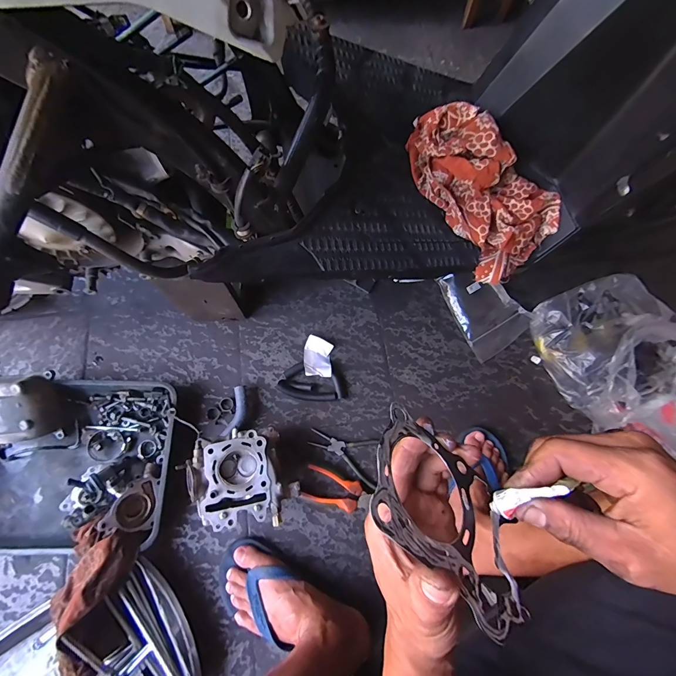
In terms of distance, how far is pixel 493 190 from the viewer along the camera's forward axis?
18.25 inches

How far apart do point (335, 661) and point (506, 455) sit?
0.421 metres

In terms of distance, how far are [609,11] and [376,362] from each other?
0.544m

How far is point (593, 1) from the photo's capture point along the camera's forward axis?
1.015 ft

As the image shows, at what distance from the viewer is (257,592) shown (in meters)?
0.513

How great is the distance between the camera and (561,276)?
2.418 feet

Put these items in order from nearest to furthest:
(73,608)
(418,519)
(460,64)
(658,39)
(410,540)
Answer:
(410,540) < (418,519) < (658,39) < (73,608) < (460,64)

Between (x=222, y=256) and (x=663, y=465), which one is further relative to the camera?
(x=222, y=256)

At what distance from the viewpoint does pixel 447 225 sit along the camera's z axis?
44.7 cm

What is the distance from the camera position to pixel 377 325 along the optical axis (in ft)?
2.329

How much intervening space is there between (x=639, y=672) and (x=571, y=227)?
471mm

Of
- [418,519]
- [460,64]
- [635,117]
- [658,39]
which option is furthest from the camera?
[460,64]

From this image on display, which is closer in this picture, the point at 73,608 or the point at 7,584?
the point at 73,608

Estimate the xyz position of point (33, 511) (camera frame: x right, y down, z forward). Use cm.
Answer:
(-52.3, 29.8, 57.2)

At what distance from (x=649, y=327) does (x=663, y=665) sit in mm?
477

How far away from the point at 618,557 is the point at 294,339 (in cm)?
57.6

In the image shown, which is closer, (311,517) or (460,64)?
(311,517)

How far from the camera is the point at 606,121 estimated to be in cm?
37.0

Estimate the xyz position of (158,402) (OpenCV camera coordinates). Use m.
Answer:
(-0.339, 0.122, 0.631)

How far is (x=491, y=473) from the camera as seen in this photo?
1.901ft

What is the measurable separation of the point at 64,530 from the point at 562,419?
0.920m

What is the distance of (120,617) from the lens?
1.676ft

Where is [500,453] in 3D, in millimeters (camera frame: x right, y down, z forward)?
(299, 212, 614)
